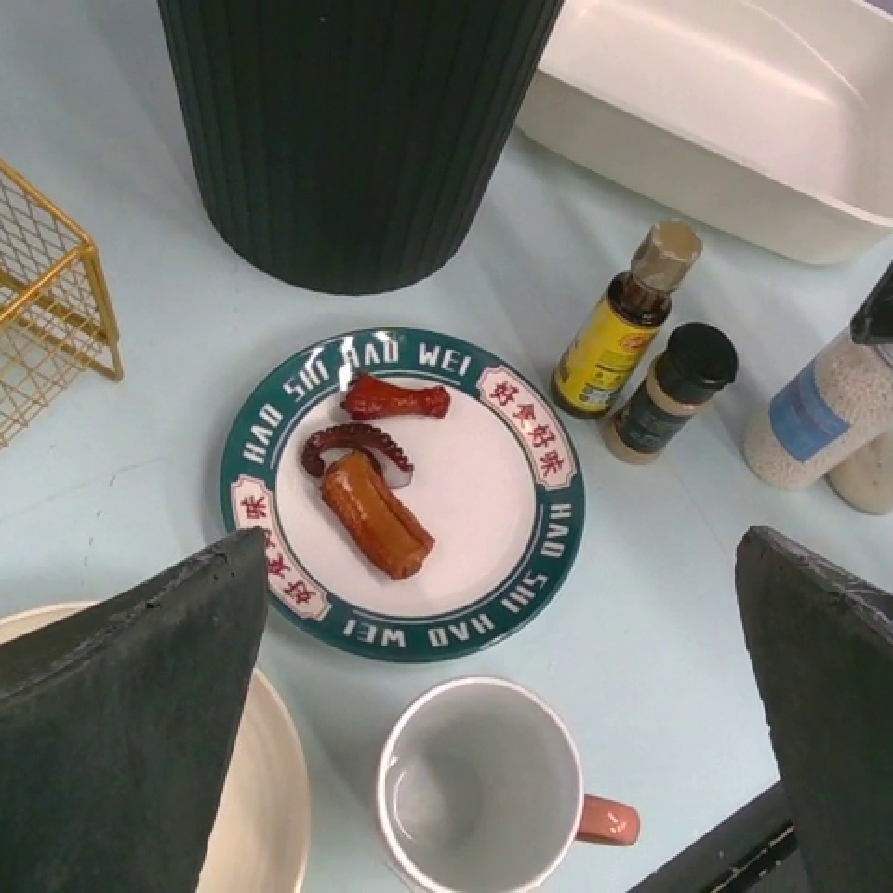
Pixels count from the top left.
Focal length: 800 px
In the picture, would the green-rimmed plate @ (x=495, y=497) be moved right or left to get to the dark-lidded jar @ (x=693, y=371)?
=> Right.
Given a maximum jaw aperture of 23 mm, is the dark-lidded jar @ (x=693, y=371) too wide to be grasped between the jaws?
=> Yes.
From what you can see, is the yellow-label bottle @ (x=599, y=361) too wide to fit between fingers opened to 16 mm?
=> Yes.
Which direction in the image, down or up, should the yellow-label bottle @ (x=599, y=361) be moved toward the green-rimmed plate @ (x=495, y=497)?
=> Down.
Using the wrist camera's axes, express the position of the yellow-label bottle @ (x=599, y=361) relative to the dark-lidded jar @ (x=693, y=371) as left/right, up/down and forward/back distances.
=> Left by 45 mm, up by 9 mm, forward by 40 mm.
